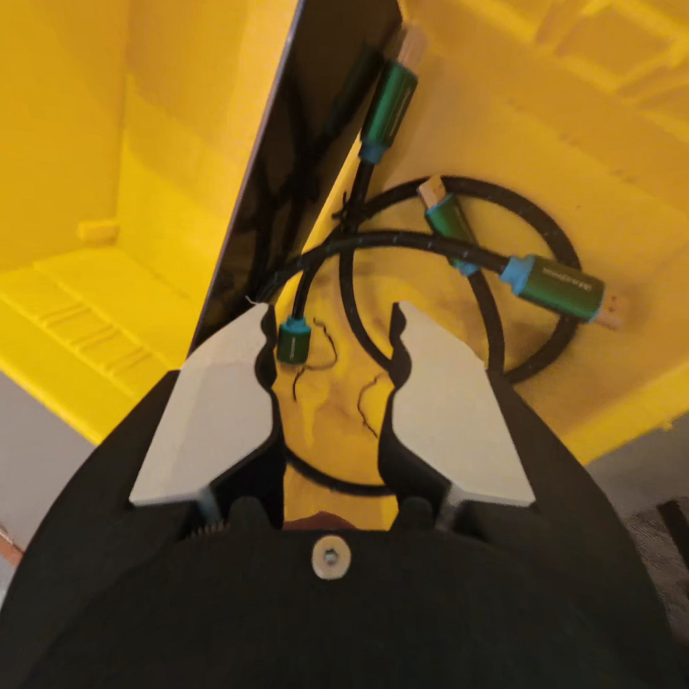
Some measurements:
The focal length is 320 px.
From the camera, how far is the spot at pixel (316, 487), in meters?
0.182 m
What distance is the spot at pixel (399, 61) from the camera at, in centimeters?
11.2 cm
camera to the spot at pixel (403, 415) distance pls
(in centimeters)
7.8 cm
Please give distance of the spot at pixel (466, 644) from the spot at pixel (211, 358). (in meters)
0.082 m
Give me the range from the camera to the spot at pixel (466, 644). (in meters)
0.043 m
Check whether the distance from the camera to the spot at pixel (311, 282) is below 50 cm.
yes
